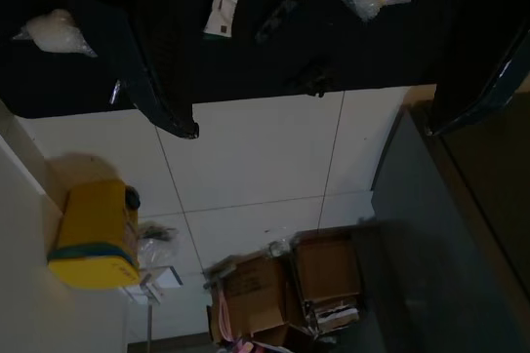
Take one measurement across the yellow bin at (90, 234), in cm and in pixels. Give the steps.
Physical size ≈ 21.7 cm
Endpoints: (60, 234), (137, 234)
Apparent size = 137 − 60 = 77 px
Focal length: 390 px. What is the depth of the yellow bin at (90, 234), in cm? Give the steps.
Depth = focal length × physical size / apparent size = 390 × 21.7 / 77 = 109.9 cm
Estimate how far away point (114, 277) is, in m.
1.131
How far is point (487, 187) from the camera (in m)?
0.935
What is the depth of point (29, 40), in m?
0.812
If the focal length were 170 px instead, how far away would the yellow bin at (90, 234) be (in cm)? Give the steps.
Depth = focal length × physical size / apparent size = 170 × 21.7 / 77 = 47.9 cm
